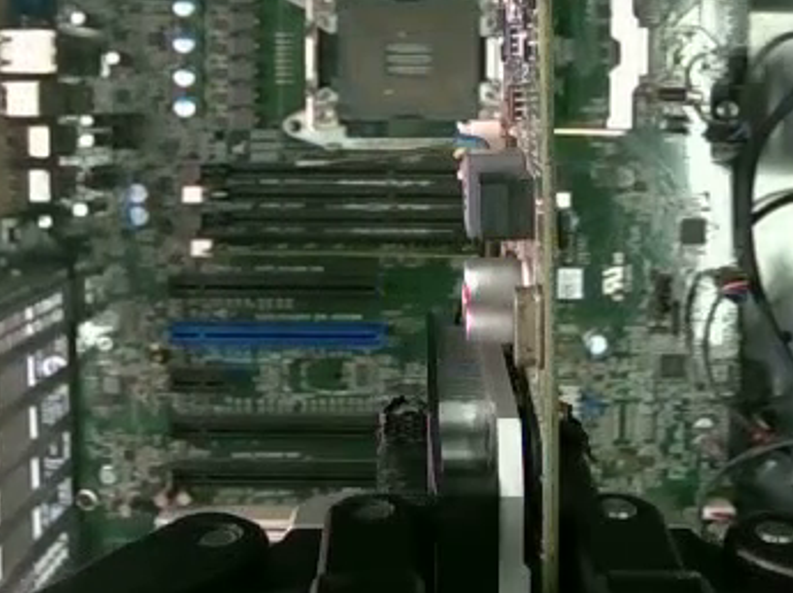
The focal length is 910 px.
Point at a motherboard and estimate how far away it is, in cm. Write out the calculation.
Position in the image: (247, 168)
Edge pixels: (27, 200), (731, 150)
Size in the image = √((731 − 27)² + (200 − 150)²) = 706 px
True size ≈ 29.3 cm
Distance from the camera = focal length × true size ÷ size in the image = 910 × 29.3 ÷ 706 = 37.8 cm
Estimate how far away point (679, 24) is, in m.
0.376
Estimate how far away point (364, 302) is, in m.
0.384
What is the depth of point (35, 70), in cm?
35.3
